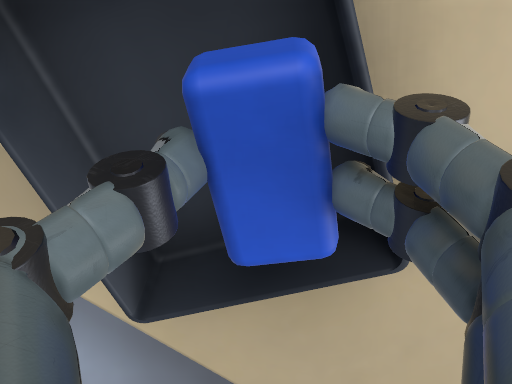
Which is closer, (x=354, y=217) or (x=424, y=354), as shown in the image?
(x=354, y=217)

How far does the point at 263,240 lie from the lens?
0.434 ft

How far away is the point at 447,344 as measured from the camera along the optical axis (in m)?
0.30

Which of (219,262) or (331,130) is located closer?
(331,130)

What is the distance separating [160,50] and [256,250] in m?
0.11

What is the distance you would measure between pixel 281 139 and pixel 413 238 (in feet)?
0.13

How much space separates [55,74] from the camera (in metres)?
0.20

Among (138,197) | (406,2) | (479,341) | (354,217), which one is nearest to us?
(479,341)

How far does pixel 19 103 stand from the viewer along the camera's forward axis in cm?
18.6

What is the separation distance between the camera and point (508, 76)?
19.9 cm

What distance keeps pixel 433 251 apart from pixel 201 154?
0.06 meters

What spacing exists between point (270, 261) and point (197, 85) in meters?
0.06

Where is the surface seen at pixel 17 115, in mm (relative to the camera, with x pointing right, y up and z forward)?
(-96, 31, 183)

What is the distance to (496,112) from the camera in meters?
0.21

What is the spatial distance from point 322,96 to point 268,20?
9.1cm

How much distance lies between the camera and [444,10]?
0.18 meters

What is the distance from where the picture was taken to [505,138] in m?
0.21

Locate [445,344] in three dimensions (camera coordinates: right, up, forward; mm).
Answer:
(125, -101, 300)

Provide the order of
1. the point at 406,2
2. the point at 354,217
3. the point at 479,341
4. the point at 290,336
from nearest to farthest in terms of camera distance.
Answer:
the point at 479,341
the point at 354,217
the point at 406,2
the point at 290,336

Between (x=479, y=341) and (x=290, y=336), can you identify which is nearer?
(x=479, y=341)

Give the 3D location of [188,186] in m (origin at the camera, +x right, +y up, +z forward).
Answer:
(-0.017, 0.001, 0.116)

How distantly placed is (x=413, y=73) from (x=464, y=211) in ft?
0.44

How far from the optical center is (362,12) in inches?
7.39
